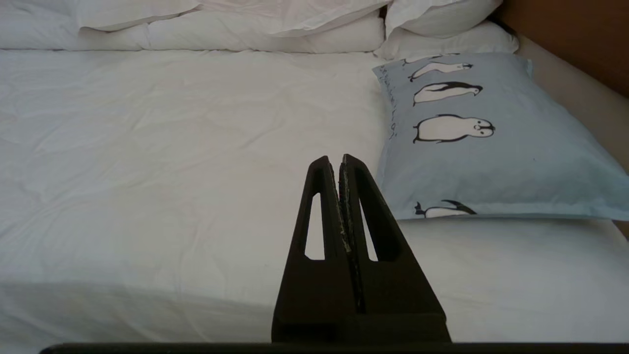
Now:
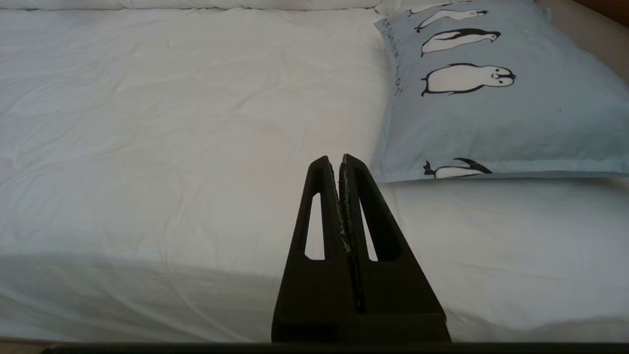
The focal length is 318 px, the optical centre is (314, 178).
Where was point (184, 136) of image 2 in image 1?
[197, 173]
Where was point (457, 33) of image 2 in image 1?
[445, 86]
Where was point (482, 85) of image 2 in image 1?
[466, 135]
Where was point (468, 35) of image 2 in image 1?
[454, 88]
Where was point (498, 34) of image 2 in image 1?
[480, 88]
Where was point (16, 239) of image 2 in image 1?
[43, 268]
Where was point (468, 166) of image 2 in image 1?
[454, 207]
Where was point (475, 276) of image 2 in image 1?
[462, 309]
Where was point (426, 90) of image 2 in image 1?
[417, 138]
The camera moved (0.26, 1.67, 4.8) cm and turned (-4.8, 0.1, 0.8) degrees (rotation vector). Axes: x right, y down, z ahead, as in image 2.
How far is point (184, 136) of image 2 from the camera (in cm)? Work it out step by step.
Match in image 1: (197, 173)
Lens distortion: small
Corrected for the turn = (197, 173) rotated by (4.8, -0.1, -0.8) degrees = (196, 148)
Parallax in x = 196 − 184 = 12 px
Pixels from centre = 196 − 314 = -118 px
Depth = (focal length × move right − pixels from centre × move ahead) / parallax = (318 × 0.26 − (-118) × 4.8) / 12 = (82.68 − (-566.4)) / 12 = 649.08 / 12 = 54.1 cm
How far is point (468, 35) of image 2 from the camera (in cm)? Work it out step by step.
Match in image 1: (454, 88)
Lens distortion: small
Corrected for the turn = (454, 88) rotated by (4.8, -0.1, -0.8) degrees = (456, 57)
Parallax in y = 57 − 35 = 22 px
Pixels from centre = 57 − 178 = -121 px
Depth = (focal length × move down − pixels from centre × move ahead) / parallax = (318 × 1.67 − (-121) × 4.8) / 22 = (531.06 − (-580.8)) / 22 = 1111.86 / 22 = 50.5 cm
